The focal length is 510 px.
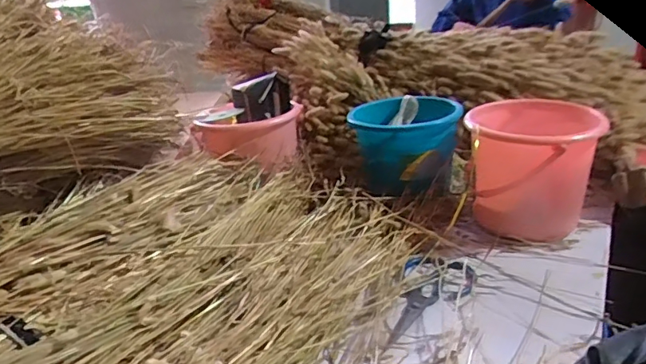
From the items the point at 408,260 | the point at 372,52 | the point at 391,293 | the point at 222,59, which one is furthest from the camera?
the point at 222,59

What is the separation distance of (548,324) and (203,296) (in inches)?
17.78

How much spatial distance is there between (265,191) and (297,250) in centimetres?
15.0

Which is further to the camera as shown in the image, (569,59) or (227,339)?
(569,59)

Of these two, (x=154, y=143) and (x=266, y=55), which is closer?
(x=154, y=143)

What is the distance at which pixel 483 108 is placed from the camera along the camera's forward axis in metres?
0.91

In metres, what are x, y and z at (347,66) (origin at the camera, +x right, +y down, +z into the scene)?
(0.053, -0.252, 1.117)

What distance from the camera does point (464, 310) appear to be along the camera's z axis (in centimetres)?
70.3

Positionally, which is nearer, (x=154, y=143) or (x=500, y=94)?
(x=154, y=143)

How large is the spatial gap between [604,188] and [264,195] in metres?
0.62

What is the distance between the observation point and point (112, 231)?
2.583ft

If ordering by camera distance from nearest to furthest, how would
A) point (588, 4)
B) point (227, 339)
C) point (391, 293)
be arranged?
point (227, 339) → point (391, 293) → point (588, 4)

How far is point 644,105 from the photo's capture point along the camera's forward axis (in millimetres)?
1108

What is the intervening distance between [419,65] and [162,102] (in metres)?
0.58

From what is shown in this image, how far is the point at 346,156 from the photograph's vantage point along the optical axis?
1.14 m

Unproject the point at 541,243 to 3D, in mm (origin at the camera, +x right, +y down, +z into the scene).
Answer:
(351, 99, 822)

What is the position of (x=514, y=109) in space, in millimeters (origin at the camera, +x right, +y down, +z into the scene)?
(342, -129, 912)

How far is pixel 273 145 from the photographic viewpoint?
978 mm

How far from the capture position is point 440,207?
3.039 feet

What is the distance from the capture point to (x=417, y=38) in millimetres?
1194

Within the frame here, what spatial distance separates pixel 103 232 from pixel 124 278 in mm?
78

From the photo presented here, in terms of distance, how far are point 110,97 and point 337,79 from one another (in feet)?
1.62

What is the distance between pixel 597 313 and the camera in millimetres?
663
